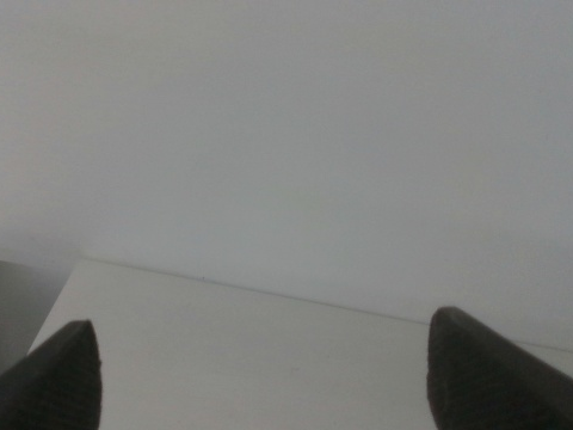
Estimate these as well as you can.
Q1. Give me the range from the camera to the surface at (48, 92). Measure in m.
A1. 0.573 m

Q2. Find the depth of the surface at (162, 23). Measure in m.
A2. 0.529 m

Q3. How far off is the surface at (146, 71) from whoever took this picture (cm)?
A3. 55.7 cm

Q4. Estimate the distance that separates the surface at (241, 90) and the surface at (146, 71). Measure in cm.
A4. 10.1 cm

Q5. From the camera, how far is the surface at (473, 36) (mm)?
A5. 531 mm

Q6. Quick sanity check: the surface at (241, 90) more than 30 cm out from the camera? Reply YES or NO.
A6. YES

